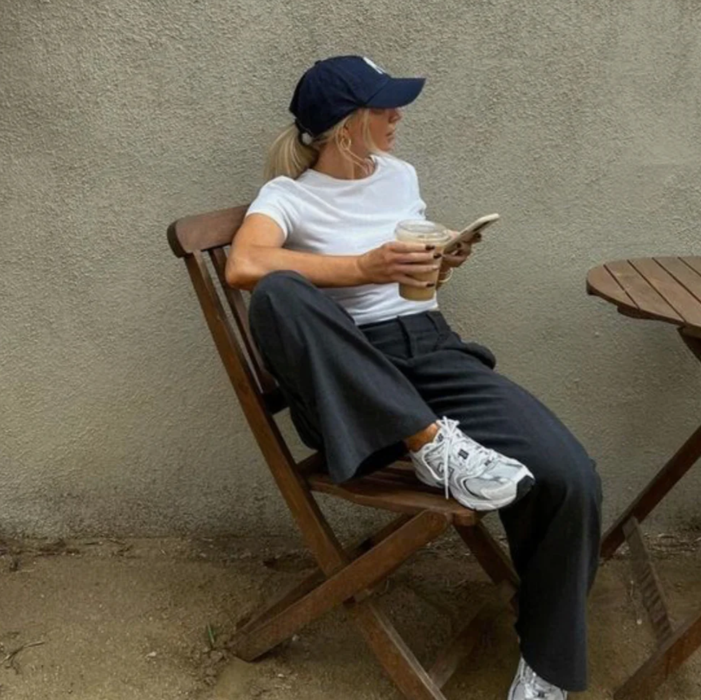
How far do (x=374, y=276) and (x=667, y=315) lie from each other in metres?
0.64

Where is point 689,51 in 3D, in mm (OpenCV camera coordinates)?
(929, -816, 2547)

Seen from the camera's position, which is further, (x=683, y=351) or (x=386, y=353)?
(x=683, y=351)

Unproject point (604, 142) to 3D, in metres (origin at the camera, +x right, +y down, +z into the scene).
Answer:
(0.71, -0.58, 2.61)

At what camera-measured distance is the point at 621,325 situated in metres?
2.78

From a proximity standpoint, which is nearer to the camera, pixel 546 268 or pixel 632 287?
pixel 632 287

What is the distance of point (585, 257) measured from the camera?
8.87ft

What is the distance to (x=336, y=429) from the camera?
6.30ft

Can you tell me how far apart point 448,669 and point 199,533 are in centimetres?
100

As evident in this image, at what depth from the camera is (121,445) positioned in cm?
286

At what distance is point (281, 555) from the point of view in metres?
2.95

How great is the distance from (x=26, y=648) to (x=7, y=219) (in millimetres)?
1189

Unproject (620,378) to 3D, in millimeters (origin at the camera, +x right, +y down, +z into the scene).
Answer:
(821, 86, 2830)

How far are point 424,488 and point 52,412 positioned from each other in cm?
129

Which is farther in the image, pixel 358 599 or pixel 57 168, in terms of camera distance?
pixel 57 168

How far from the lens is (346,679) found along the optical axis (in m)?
2.41

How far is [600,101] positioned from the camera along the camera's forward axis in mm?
2578

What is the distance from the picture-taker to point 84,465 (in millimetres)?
2881

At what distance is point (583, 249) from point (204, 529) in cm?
145

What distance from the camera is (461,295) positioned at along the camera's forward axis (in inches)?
108

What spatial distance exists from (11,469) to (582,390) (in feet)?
5.83
